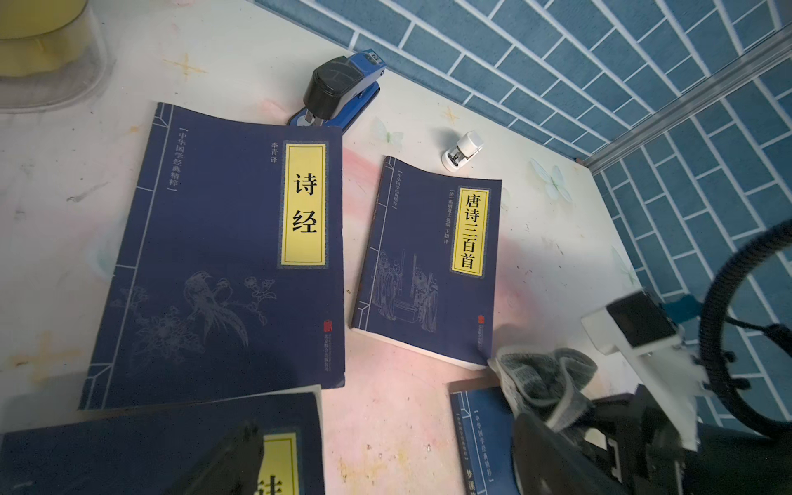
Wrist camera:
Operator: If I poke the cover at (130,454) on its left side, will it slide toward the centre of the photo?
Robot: yes
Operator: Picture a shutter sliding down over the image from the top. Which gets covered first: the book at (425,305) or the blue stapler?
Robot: the blue stapler
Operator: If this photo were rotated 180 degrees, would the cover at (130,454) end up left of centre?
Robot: no
